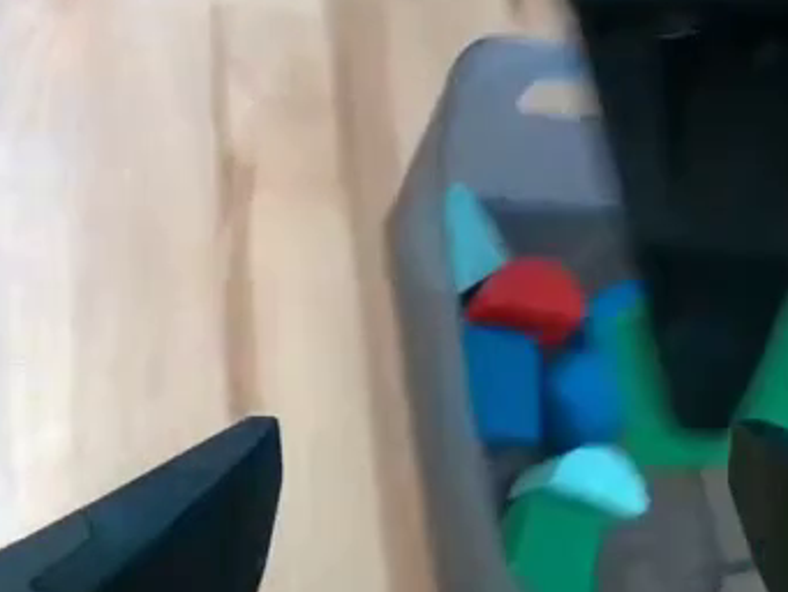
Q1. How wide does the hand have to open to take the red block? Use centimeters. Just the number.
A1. 3.9

